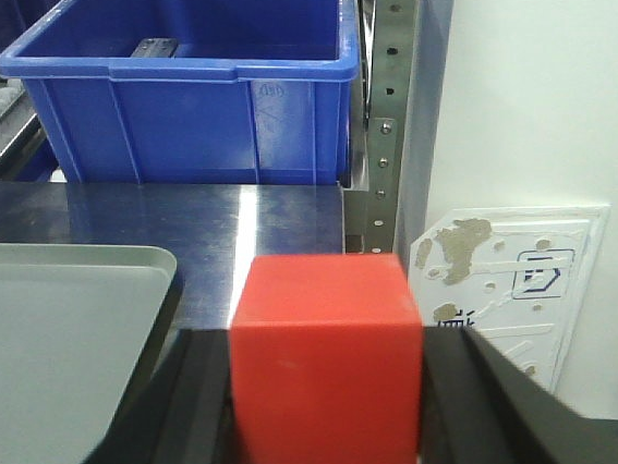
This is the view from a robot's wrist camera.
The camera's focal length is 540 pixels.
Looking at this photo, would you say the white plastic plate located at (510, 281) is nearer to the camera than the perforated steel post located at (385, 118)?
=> No
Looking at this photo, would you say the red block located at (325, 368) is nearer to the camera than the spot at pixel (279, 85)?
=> Yes
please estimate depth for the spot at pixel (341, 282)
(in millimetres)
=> Around 109 mm
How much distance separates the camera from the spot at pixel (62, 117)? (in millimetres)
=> Around 558 mm
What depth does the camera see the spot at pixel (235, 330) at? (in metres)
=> Around 0.093 m
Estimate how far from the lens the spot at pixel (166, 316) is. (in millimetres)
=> Around 419 mm
